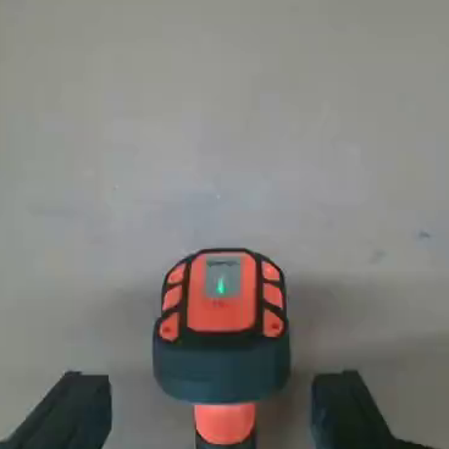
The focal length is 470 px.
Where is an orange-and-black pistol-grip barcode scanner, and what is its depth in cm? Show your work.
Pixel: (222, 326)
Edge pixels: (161, 385), (282, 385)
Size in the image = 282 − 161 = 121 px
Physical size ≈ 5.6 cm
Distance = focal length × physical size ÷ size in the image = 470 × 5.6 ÷ 121 = 21.8 cm
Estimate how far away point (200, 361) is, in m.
0.214
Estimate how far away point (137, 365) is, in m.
0.306
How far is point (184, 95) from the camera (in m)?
0.308
